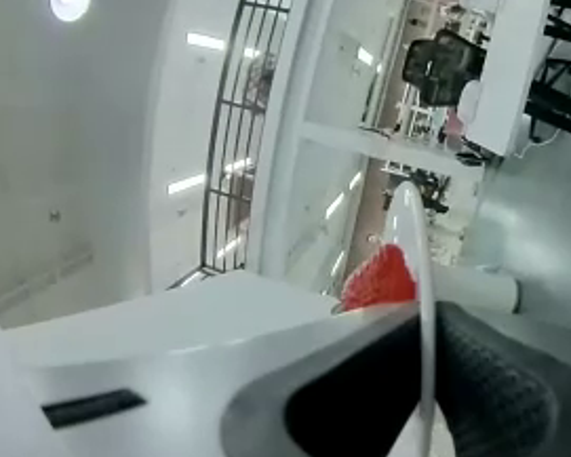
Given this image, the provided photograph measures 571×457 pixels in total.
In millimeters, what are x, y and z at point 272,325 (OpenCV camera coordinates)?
(-96, 606, 2145)

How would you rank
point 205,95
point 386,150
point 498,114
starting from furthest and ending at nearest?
point 205,95, point 386,150, point 498,114

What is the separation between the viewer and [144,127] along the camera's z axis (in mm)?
5382

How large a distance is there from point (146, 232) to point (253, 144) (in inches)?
110.68

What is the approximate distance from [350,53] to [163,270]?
20.768 feet

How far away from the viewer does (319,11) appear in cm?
356.4

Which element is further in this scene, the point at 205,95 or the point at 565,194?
the point at 205,95

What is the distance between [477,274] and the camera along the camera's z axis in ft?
6.487

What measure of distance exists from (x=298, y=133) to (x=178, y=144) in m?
3.854

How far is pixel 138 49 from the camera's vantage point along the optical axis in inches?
180.91

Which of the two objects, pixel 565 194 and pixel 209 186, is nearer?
pixel 565 194

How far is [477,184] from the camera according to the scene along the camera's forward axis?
375.3cm

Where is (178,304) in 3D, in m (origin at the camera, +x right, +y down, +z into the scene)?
(-0.697, 0.487, 2.231)

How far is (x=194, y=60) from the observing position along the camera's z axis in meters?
6.475

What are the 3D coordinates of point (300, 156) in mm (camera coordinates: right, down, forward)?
(177, -996, 4566)

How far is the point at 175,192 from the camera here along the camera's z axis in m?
7.644

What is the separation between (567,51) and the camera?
1.484m

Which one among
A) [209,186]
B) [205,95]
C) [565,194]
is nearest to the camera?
[565,194]

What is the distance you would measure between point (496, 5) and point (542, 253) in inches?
61.47

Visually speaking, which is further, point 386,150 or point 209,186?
point 209,186

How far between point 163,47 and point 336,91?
293.7 centimetres

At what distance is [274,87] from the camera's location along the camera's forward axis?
406.6 centimetres

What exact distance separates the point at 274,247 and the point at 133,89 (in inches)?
126.77
